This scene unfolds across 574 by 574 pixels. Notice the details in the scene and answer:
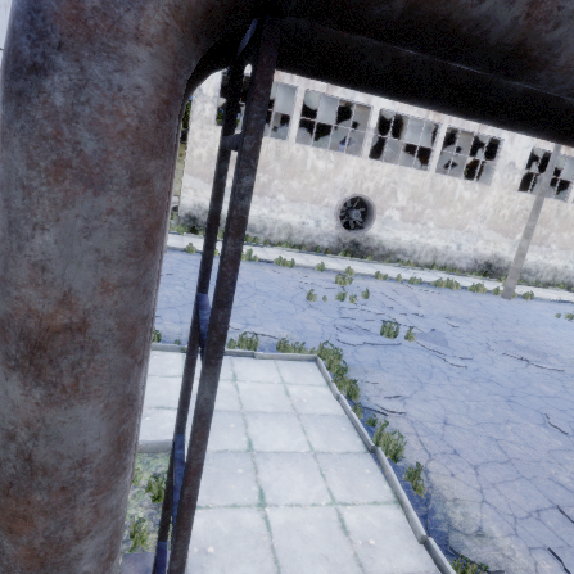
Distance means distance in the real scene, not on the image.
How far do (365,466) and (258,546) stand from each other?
232cm

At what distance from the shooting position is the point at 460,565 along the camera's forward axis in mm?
5114

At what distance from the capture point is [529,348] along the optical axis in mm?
13772

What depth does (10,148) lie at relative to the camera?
1253mm

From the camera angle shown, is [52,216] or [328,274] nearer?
[52,216]

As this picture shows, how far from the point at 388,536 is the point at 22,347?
18.0ft

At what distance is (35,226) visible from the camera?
1.29m

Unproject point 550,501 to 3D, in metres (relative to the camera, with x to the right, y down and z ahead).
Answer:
(4.14, 3.36, 6.81)

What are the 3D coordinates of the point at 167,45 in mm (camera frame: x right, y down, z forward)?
(-385, -777, 1267)

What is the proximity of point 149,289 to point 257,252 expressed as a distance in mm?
18155

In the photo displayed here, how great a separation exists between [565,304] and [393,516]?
2158 cm

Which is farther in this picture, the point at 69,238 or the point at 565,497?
the point at 565,497

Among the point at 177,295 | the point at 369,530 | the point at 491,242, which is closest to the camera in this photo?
the point at 369,530

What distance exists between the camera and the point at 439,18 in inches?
57.9

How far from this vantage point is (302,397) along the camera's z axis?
26.8ft

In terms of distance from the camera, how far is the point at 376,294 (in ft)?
54.2

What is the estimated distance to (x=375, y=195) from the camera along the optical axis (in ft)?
73.1

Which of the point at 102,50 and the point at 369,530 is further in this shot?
the point at 369,530

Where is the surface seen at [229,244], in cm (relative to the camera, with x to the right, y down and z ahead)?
(-24, -18, 168)

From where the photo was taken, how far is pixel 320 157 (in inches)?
821

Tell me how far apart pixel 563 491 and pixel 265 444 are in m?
5.00

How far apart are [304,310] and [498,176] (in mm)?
17294

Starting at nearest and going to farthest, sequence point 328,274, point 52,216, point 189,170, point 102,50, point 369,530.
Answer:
point 102,50
point 52,216
point 369,530
point 328,274
point 189,170
